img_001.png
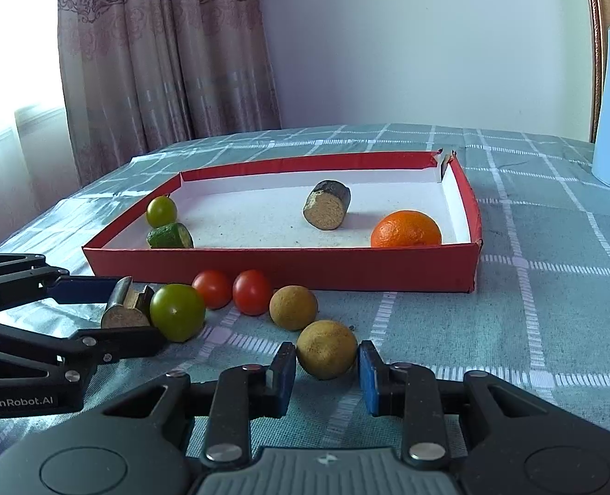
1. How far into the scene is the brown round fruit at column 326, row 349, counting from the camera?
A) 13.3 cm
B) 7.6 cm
A
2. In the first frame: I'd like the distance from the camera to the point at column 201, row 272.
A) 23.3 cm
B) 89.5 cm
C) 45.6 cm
A
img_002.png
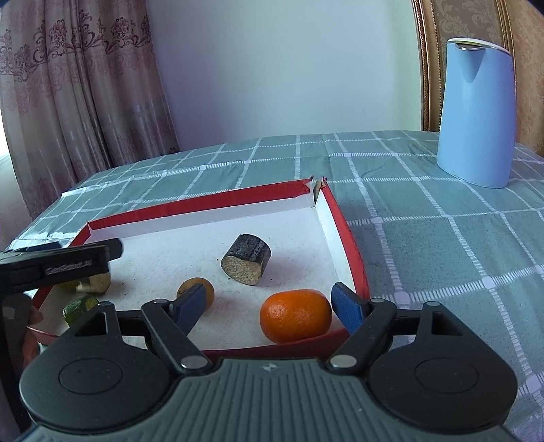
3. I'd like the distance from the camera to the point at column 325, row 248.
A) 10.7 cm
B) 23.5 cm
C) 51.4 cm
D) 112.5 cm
B
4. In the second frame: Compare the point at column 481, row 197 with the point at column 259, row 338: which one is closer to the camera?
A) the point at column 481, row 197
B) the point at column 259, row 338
B
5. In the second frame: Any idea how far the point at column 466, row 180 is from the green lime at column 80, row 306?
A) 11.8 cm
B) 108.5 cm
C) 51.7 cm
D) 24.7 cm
C
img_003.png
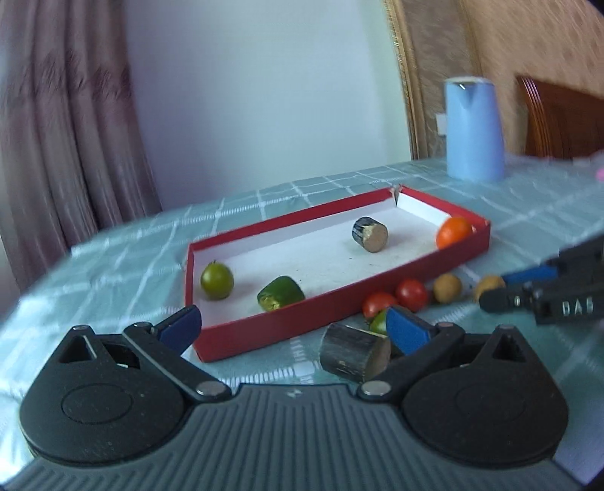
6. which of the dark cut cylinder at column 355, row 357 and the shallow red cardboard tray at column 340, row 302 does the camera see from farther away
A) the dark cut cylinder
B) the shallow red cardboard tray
B
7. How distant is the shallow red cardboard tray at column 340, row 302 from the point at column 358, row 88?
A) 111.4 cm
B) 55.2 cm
A
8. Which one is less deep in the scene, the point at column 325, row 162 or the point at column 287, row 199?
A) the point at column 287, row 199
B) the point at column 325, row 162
A
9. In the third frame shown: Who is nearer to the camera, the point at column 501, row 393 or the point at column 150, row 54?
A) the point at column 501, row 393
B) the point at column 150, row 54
A
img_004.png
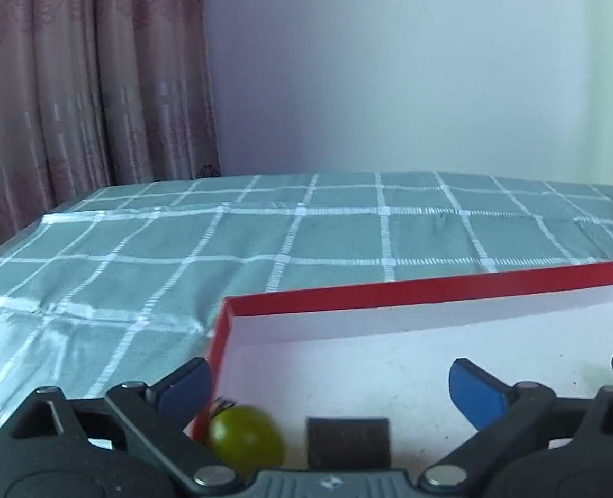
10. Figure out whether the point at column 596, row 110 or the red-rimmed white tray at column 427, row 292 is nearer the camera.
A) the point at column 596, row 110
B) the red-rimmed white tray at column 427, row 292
B
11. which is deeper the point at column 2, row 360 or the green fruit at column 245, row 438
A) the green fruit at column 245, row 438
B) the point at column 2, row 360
B
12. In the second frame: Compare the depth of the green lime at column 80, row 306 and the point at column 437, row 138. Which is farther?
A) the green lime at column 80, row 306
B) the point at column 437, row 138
B
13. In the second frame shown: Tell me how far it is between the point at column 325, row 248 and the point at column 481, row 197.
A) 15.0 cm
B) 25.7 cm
B
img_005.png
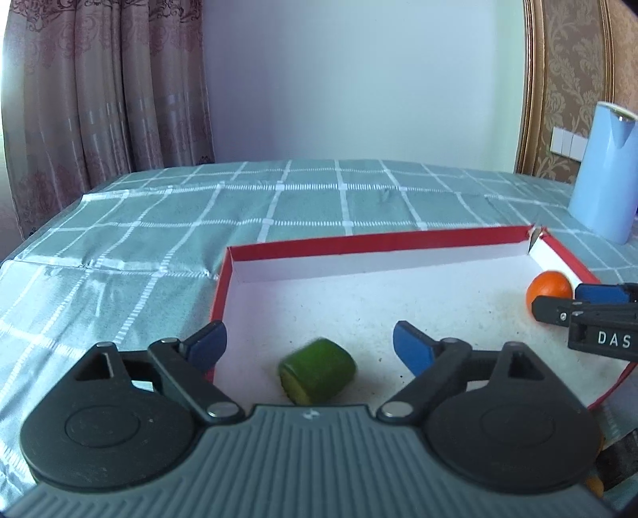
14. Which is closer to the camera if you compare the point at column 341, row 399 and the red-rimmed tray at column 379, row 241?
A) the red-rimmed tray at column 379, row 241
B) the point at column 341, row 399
B
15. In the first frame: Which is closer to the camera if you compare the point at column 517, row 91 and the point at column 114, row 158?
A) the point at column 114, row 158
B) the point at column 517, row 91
B
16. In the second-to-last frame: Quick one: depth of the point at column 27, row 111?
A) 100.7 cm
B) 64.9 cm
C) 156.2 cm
B
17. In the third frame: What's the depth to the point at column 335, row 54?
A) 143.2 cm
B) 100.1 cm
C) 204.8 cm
B
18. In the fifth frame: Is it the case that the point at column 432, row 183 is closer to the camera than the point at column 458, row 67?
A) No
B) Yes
B
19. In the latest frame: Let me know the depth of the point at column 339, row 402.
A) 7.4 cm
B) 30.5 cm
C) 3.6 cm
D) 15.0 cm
D
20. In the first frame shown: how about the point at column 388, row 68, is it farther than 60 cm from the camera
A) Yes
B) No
A
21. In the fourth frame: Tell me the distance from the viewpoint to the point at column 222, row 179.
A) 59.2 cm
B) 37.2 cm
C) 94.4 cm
A
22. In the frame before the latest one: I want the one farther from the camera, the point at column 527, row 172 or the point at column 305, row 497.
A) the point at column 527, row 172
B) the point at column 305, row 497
A
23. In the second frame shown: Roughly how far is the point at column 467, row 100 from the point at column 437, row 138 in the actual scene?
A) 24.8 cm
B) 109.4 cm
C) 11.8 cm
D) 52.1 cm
A
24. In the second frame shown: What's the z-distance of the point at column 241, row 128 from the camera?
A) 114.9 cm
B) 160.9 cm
A
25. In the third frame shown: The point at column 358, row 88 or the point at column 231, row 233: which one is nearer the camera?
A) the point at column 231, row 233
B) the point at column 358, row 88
A
